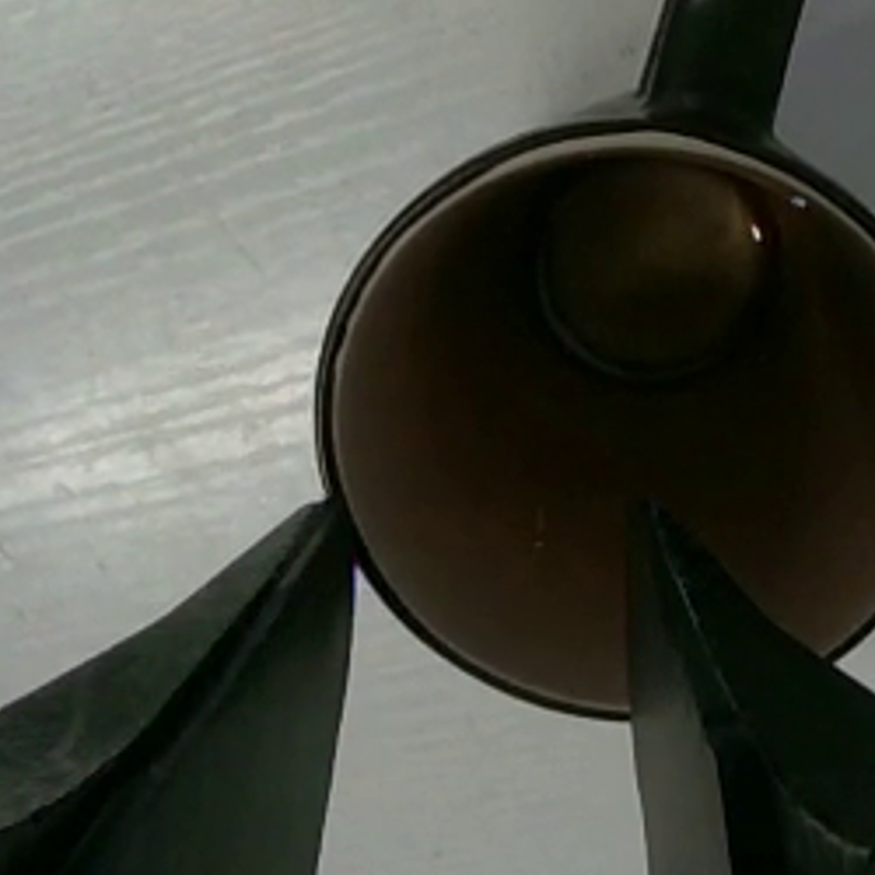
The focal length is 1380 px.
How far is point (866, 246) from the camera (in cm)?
13.9
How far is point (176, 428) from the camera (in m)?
0.240
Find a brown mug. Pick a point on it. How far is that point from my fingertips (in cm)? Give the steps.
Where the fingertips would meet: at (482, 541), depth ≈ 14.9 cm
Brown mug: at (631, 309), depth ≈ 21.6 cm
Forward = object depth − fingertip depth = 21.6 − 14.9 = 6.7 cm
Right of the fingertips ≈ 2.1 cm
Down from the fingertips ≈ -2.8 cm
Straight-line distance = √(forward² + right² + down²) = √(6.7² + 2.1² + (-2.8)²) = 7.6 cm
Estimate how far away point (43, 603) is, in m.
0.256
